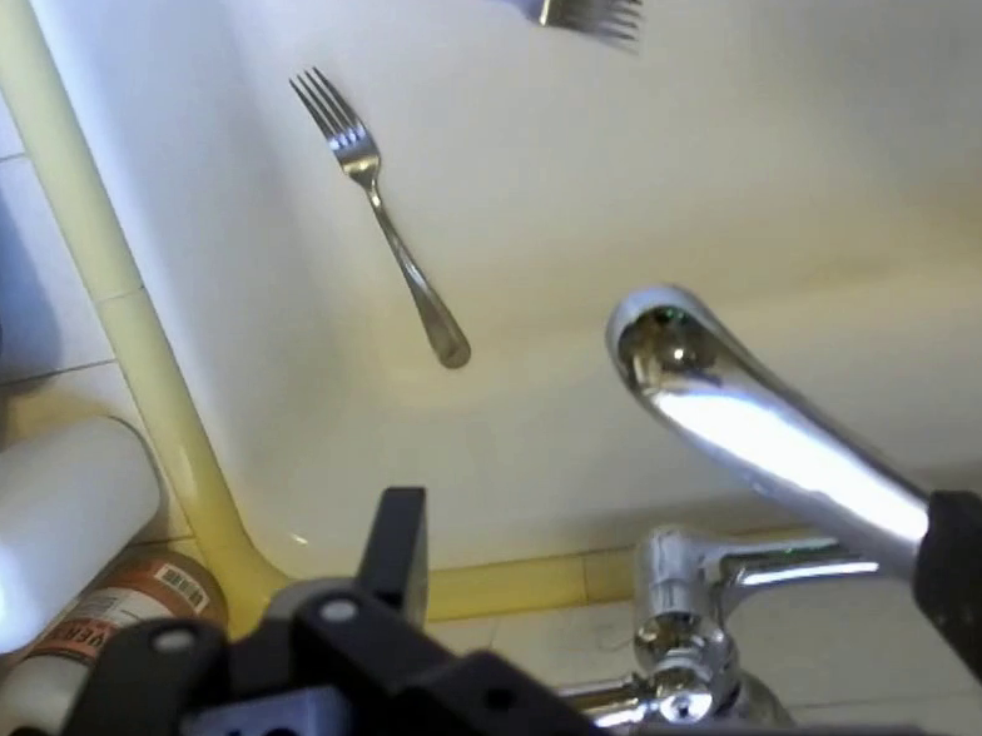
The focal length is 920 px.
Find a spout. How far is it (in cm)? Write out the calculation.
Pixel: (775, 432)
Edge pixels: (736, 470), (799, 395)
Span in the image = √((799 − 736)² + (470 − 395)²) = 98 px
True span ≈ 2.4 cm
Depth = focal length × true span ÷ span in the image = 920 × 2.4 ÷ 98 = 22.5 cm
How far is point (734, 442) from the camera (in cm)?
22.8
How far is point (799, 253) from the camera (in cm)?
57.0
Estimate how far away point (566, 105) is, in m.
0.559
